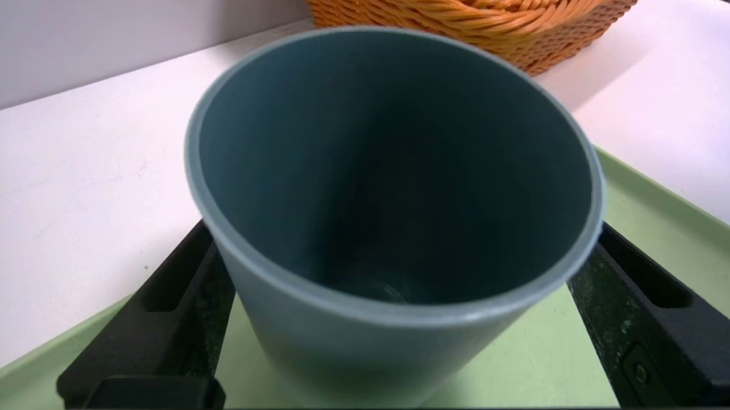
What's the range from the camera to the surface at (x=628, y=180)? 21.4 centimetres.
Checking: how far is the surface at (x=101, y=151) from my camera right now? 20.7 centimetres.
The surface at (x=600, y=112) nearer to the lens than the surface at (x=444, y=62)? Reply YES or NO. NO.
please estimate depth for the surface at (x=170, y=299) 7.9 centimetres.
what is distance between the surface at (x=628, y=180) and the surface at (x=600, y=112) 8.1 centimetres.
How far from the camera would you say the surface at (x=559, y=64) is? 31.0 centimetres.
